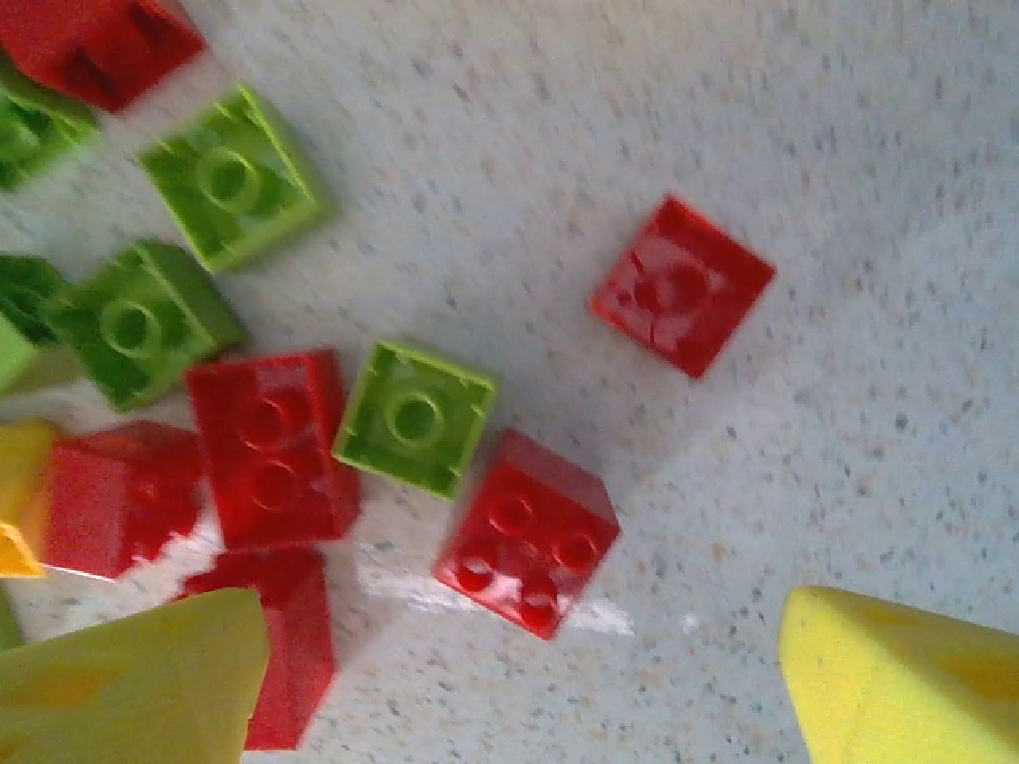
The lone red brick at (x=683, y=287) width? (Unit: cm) 3 cm
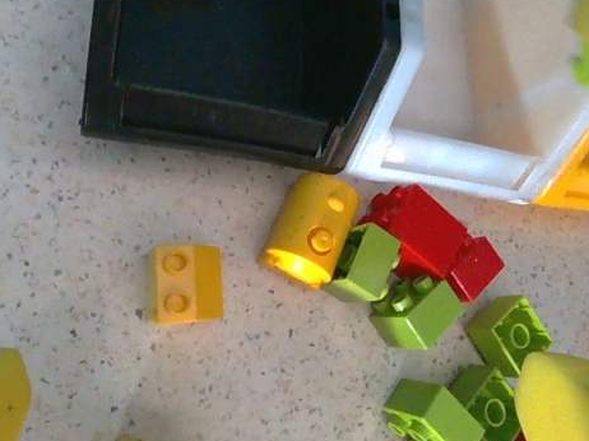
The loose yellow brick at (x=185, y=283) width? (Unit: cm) 3 cm
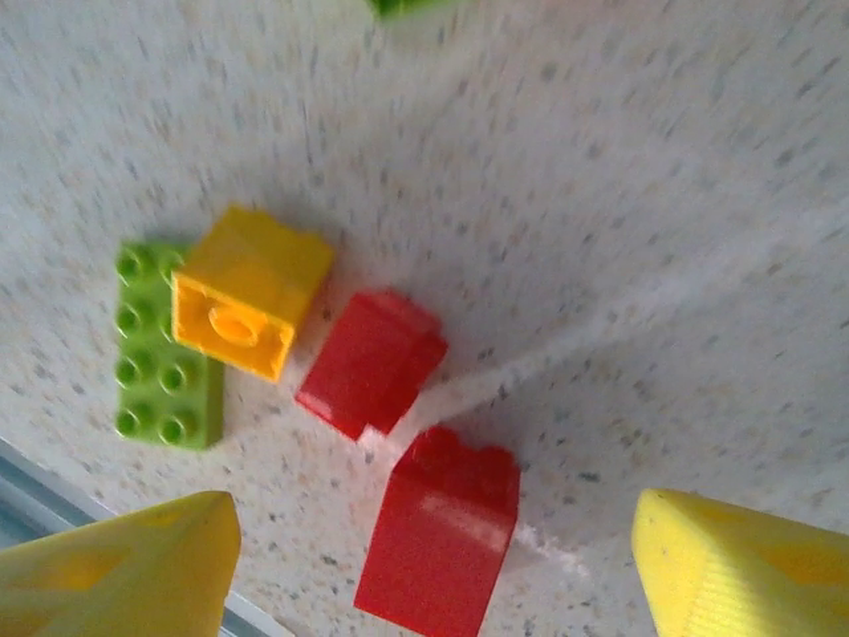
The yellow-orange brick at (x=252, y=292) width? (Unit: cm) 3 cm
